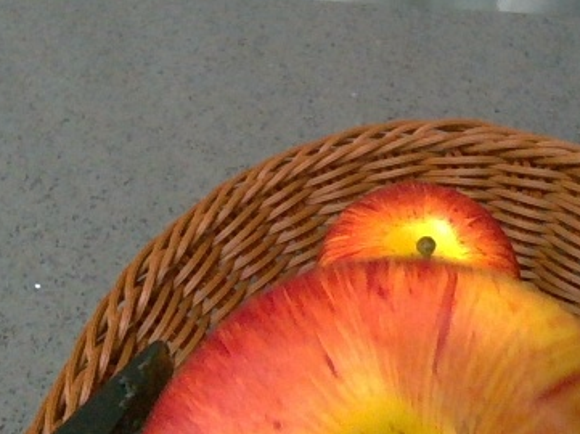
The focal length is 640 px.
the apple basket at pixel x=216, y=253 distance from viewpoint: 244 mm
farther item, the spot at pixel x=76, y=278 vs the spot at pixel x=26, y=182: The spot at pixel x=26, y=182
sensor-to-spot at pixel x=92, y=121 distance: 399 mm
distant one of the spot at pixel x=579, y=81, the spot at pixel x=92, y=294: The spot at pixel x=579, y=81
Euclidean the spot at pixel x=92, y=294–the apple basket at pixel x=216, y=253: 91 mm
